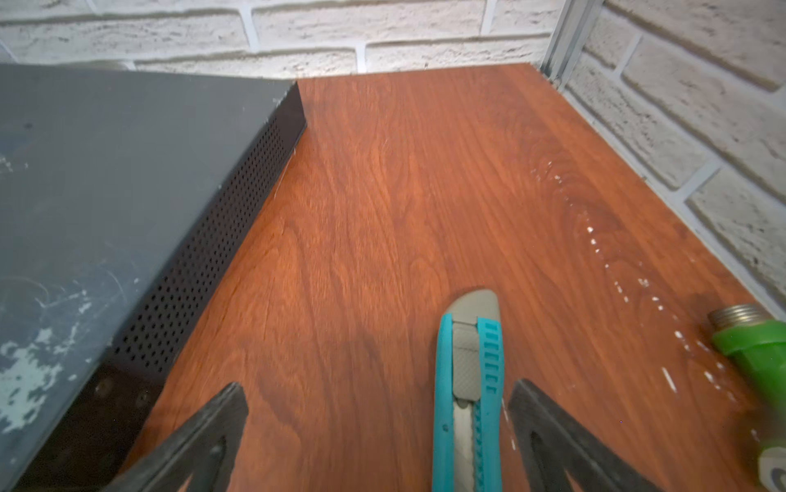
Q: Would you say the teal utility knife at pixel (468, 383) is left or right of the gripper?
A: Right.
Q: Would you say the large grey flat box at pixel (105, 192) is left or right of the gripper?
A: Left.
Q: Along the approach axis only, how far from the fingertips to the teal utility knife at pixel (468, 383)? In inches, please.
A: 1.3 in.
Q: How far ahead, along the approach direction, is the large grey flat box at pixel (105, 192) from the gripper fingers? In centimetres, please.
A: 10.6 cm.
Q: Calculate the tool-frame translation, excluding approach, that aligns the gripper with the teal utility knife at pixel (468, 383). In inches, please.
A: 1.6 in right; 1.3 in down.
